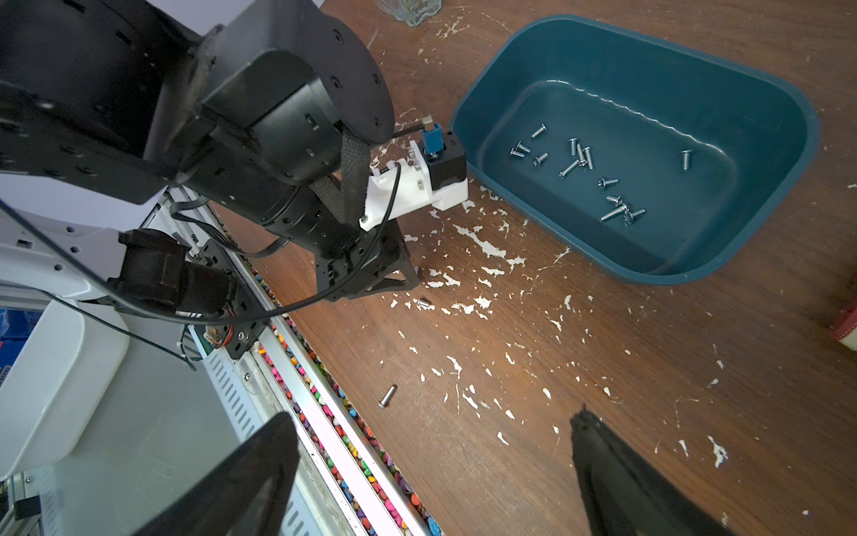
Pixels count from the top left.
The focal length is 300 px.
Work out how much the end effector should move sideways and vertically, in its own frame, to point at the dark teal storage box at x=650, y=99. right 20.0 cm, then up 8.8 cm
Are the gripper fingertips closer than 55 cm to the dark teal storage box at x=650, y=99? yes
